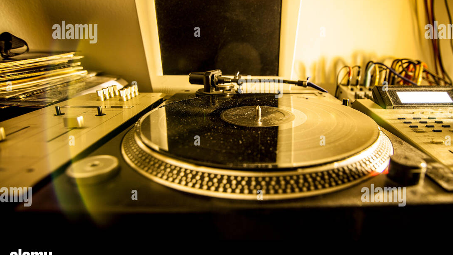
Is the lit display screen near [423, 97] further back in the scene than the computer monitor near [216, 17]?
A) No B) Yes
A)
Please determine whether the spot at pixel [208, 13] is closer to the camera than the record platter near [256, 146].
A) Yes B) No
B)
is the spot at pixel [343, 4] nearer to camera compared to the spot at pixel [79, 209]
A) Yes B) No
B)
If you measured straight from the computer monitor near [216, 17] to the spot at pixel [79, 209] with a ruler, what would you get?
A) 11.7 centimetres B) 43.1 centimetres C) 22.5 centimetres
B)
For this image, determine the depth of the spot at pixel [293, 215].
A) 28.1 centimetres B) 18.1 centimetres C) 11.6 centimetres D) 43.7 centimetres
A)
